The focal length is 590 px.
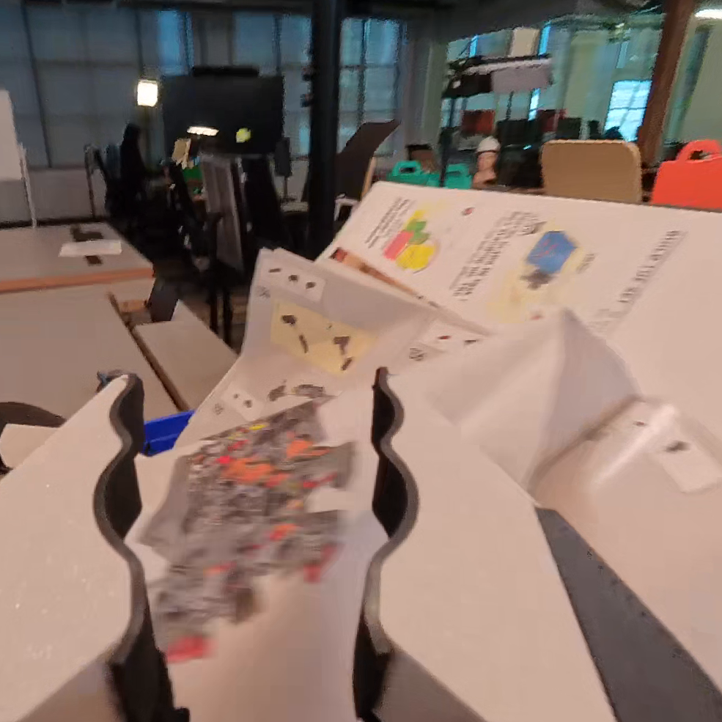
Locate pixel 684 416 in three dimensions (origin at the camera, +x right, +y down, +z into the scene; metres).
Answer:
(0.124, 0.025, 0.259)

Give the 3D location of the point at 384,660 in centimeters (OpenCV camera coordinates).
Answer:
(0.2, 3.6, 6.8)

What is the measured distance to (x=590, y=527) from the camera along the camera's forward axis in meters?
0.233

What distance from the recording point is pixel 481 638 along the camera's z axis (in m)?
0.071

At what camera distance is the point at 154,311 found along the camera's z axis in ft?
5.076

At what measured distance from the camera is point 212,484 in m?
0.229

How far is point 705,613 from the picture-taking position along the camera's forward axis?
214 mm

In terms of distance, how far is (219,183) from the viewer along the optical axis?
166.9cm

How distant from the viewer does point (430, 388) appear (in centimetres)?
29.2

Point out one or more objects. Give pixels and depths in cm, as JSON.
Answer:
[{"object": "large white instruction sheet", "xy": [695, 307], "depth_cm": 30.4}]

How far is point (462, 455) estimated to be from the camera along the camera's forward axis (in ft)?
0.353
